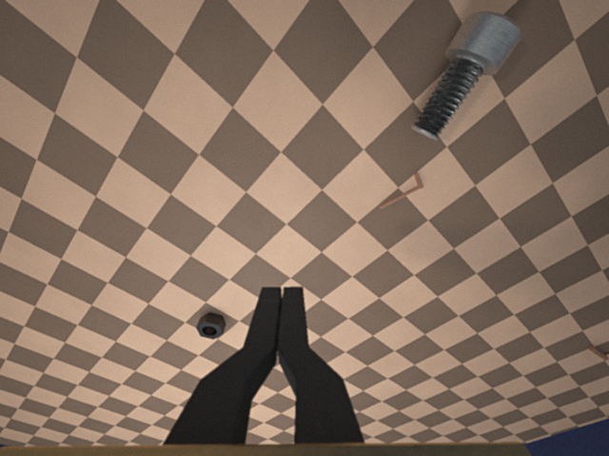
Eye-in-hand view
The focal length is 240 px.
Taking the bolt near (469,59) as the reference, the nut near (211,321) is farther away by 0.123 m.
The distance between the lens and the hex key near (407,192) is 0.194 m.
The estimated depth of the surface at (417,240) from the camera is 0.220 m.
